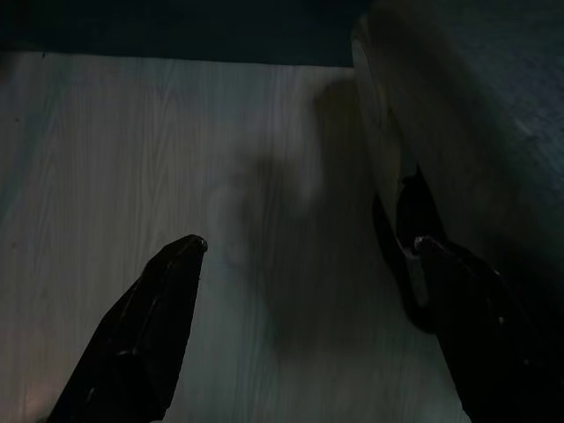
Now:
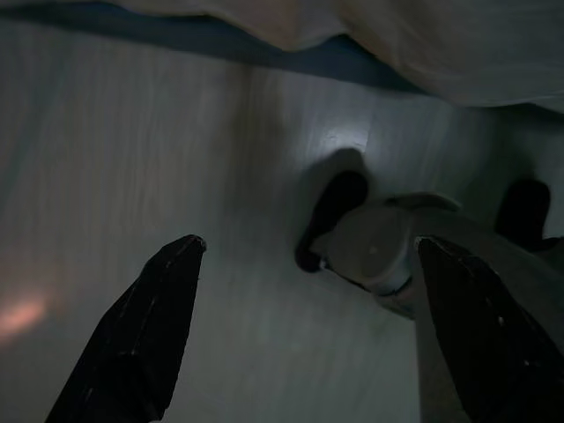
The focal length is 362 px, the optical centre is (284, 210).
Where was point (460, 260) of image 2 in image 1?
on the gripper
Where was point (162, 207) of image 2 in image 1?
hidden
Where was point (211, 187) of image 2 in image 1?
hidden
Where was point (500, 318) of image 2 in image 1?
on the gripper
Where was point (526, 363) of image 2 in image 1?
on the gripper
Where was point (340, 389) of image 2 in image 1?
out of view
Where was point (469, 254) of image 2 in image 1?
on the gripper
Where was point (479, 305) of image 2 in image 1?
on the gripper
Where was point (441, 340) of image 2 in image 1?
on the gripper
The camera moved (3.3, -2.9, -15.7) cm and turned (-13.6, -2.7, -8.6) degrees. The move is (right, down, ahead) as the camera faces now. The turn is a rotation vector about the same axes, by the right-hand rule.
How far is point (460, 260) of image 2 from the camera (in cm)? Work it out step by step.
Same point in image 1: it moves with the camera, so can't triangulate
Depth ≈ 9.1 cm
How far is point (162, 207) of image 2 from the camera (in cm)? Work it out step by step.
Same point in image 1: hidden, so can't triangulate
Depth ≈ 61.2 cm
